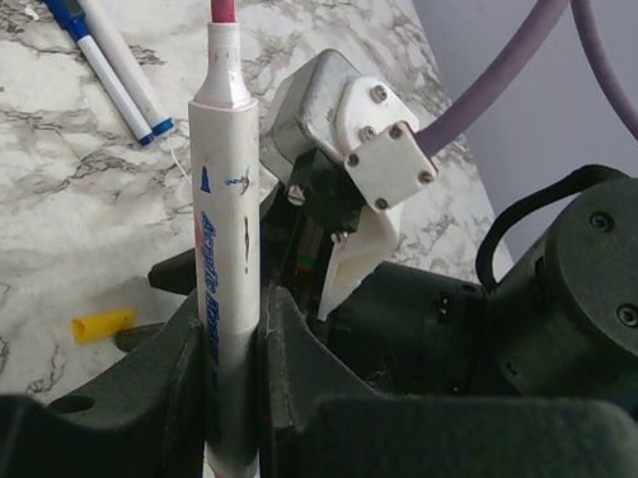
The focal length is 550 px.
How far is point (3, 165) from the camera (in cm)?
26.8
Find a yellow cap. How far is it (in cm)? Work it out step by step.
Pixel: (95, 326)
Opposite edges: (72, 333), (135, 317)
Size in the image = sqrt((135 - 72)**2 + (333 - 317)**2) = 65 px
Real size ~ 3.5 cm
Distance = focal length * real size / size in the image = 550 * 3.5 / 65 = 29.6 cm
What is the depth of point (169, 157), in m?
0.351
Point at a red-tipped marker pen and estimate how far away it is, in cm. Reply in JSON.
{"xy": [224, 112], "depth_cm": 9.1}
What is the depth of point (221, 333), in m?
0.108
